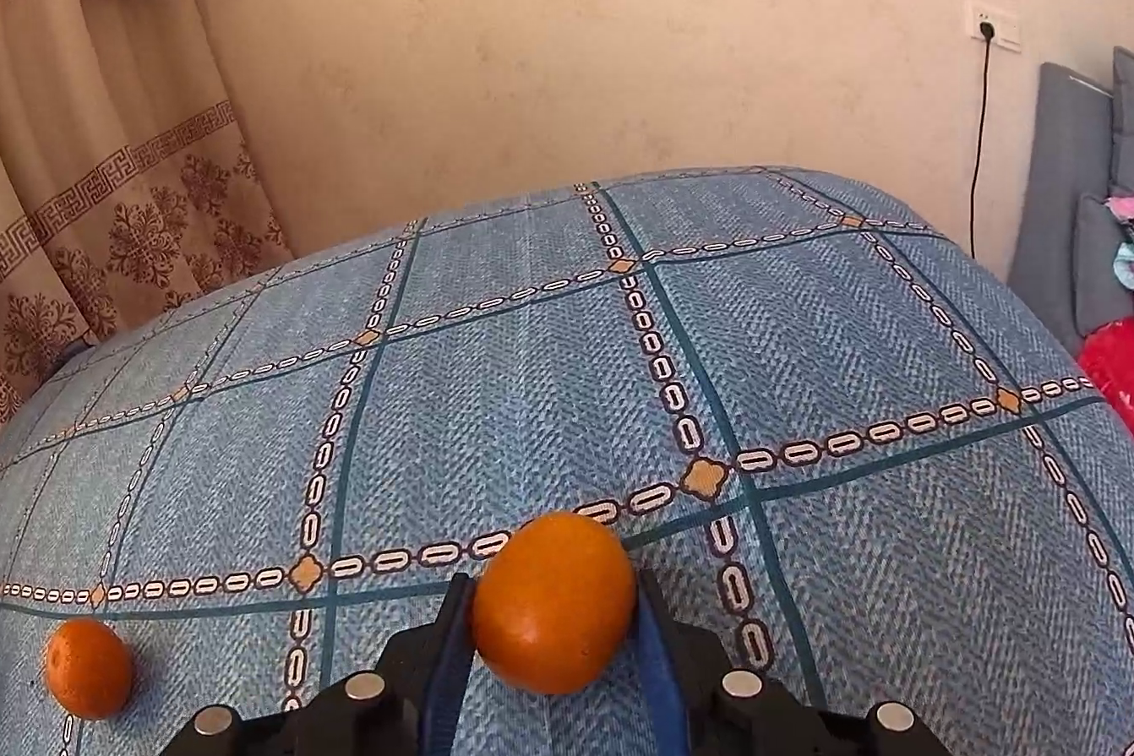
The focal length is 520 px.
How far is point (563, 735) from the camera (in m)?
0.108
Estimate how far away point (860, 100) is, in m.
0.697
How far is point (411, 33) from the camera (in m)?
0.647
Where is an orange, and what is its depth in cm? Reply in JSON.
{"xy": [555, 600], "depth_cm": 10.1}
